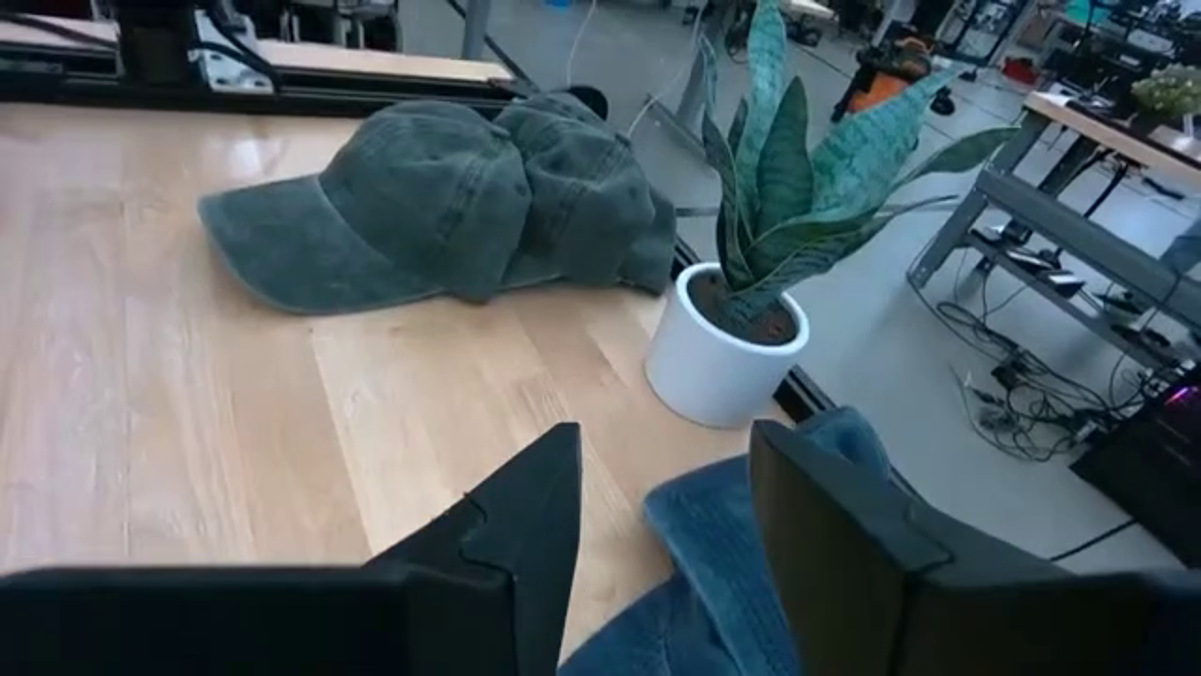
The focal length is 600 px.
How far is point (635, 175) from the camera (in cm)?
45.7
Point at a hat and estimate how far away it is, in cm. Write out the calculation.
Position in the image: (460, 205)
Opposite edges: (202, 218), (649, 189)
Size in pixels = sqrt((649 - 202)^2 + (218 - 189)^2) = 448 px
True size ≈ 30.2 cm
Depth = focal length * true size / size in pixels = 600 * 30.2 / 448 = 40.4 cm
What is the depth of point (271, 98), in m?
0.552
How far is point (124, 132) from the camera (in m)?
0.481
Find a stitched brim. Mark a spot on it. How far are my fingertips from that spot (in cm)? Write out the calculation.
Where the fingertips would meet: at (661, 447), depth ≈ 10.9 cm
Stitched brim: at (297, 256), depth ≈ 38.7 cm
Ahead = object depth - fingertip depth = 38.7 - 10.9 = 27.8 cm
Right of the fingertips ≈ -20.8 cm
Down from the fingertips ≈ -7.6 cm
Total distance = sqrt(ahead^2 + right^2 + down^2) = sqrt(27.8^2 + (-20.8)^2 + (-7.6)^2) = 35.5 cm
